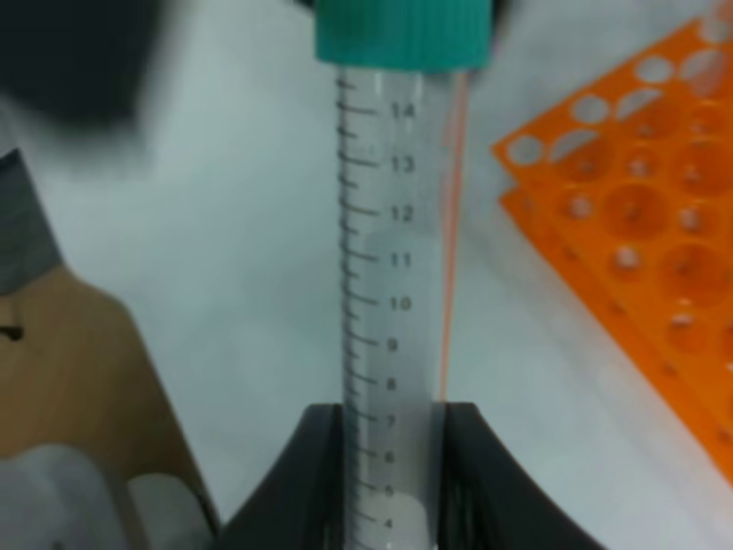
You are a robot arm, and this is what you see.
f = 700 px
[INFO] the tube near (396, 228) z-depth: 9.4cm.
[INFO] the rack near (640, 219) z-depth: 31.0cm.
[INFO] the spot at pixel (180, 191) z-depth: 42.2cm.
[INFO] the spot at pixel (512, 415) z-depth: 33.2cm.
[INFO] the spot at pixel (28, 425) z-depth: 112.9cm.
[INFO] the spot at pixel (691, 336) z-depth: 27.8cm.
